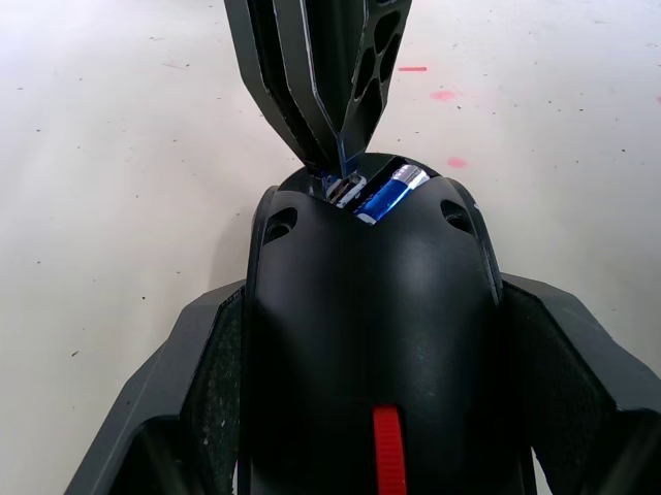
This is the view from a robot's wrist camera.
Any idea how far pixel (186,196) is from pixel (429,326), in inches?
3.6 inches
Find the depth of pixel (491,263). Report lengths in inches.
3.7 inches
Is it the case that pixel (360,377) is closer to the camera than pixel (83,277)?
Yep
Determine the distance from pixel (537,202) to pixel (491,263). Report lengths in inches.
1.8 inches
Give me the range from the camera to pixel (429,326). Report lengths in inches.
3.1 inches
